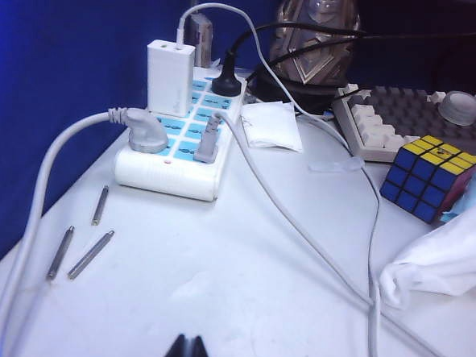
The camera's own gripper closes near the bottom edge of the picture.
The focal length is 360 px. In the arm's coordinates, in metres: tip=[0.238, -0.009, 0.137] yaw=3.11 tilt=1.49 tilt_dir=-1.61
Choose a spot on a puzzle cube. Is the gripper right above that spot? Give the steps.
Puzzle cube: at (430, 177)
Where the gripper would land: below the image
Error right in the image ~ 0.201 m
Error up in the image ~ 0.230 m
Image right, in the arm's axes = (cos(yaw), sin(yaw)) = (cos(3.11), sin(3.11)) = (-1.000, 0.032)
Image up, in the arm's axes = (-sin(yaw), cos(yaw)) = (-0.032, -1.000)
Move = error right * image right + error up * image up = 0.201 * (-1.000, 0.032) + 0.230 * (-0.032, -1.000) = (-0.208, -0.224) m
Target = tip + move = (0.238, -0.009) + (-0.208, -0.224) = (0.030, -0.233) m
Length of the move = sqrt((-0.208)**2 + (-0.224)**2) = 0.306 m
Lined up (within 0.02 m)? 0.306 >= 0.02, so no
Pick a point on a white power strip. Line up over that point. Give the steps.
White power strip: at (174, 153)
Where the gripper would land: below the image
Error right in the image ~ -0.034 m
Error up in the image ~ 0.240 m
Image right, in the arm's axes = (cos(yaw), sin(yaw)) = (cos(3.11), sin(3.11)) = (-1.000, 0.032)
Image up, in the arm's axes = (-sin(yaw), cos(yaw)) = (-0.032, -1.000)
Move = error right * image right + error up * image up = -0.034 * (-1.000, 0.032) + 0.240 * (-0.032, -1.000) = (0.026, -0.241) m
Target = tip + move = (0.238, -0.009) + (0.026, -0.241) = (0.264, -0.250) m
Length of the move = sqrt(0.026**2 + (-0.241)**2) = 0.242 m
Already lined up (within 0.02 m)? 0.242 >= 0.02, so no
